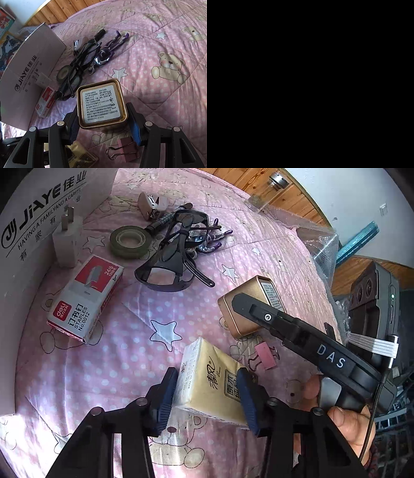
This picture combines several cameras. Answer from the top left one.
3D distance between the gold square tin at column 100, row 102 and the surface at column 116, row 17 (meters): 0.31
range offset the surface at column 42, row 122 behind the tissue pack at column 80, row 157 (meters): 0.08
camera-to-gold square tin at column 100, row 102 distance (meters): 0.09
front-most of the surface at column 143, row 7, the surface at column 178, row 118: surface at column 178, row 118
the surface at column 116, row 17 vs the surface at column 172, row 65 farther: surface at column 116, row 17
nearer to lens (the surface at column 134, row 19 / the surface at column 166, row 105): surface at column 166, row 105
